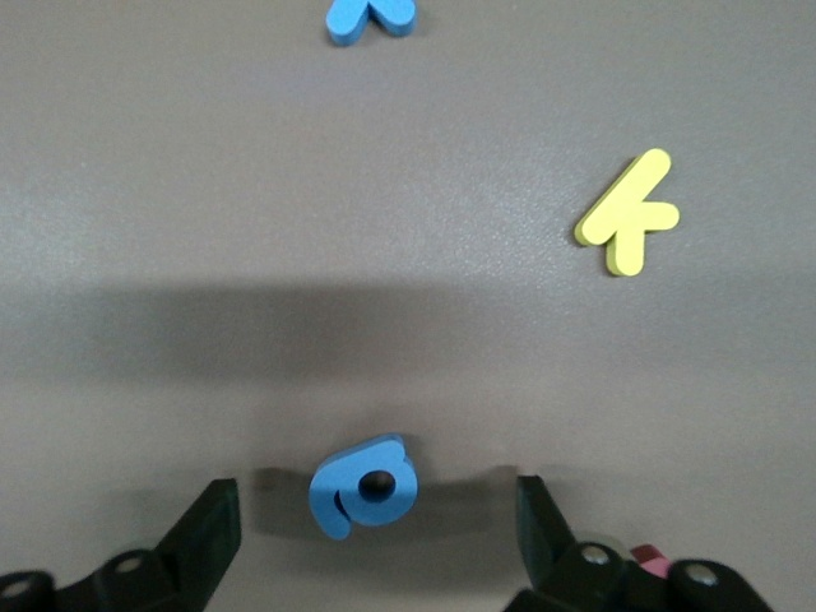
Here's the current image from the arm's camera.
Q1. how far left or right do the fingers have to go to be in line with the blue curled letter near (338, 502)
(in cm)
A1. Left by 1.1 centimeters.

